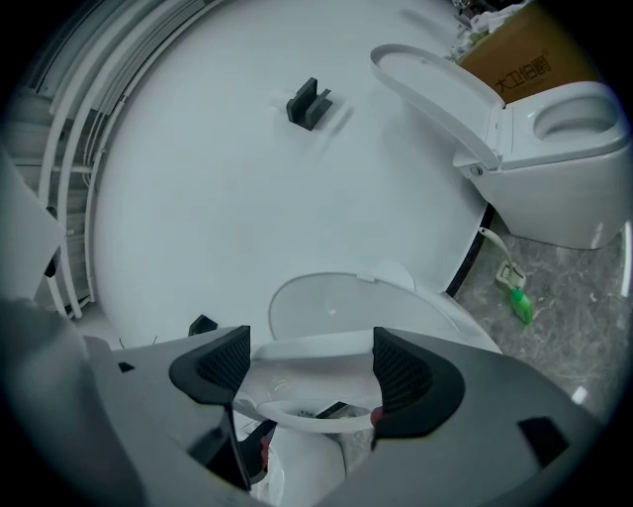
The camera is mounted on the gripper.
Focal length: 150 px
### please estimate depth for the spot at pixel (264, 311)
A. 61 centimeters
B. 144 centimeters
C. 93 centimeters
A. 61 centimeters

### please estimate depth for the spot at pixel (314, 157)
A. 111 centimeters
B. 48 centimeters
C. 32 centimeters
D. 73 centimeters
B. 48 centimeters

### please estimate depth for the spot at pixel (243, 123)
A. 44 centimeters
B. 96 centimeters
A. 44 centimeters

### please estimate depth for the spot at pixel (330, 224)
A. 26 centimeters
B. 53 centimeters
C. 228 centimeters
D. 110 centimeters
B. 53 centimeters

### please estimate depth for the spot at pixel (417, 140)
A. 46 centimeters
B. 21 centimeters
A. 46 centimeters

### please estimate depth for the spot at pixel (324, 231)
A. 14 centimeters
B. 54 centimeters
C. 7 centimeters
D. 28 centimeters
B. 54 centimeters

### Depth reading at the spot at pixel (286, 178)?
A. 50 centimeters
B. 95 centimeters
A. 50 centimeters

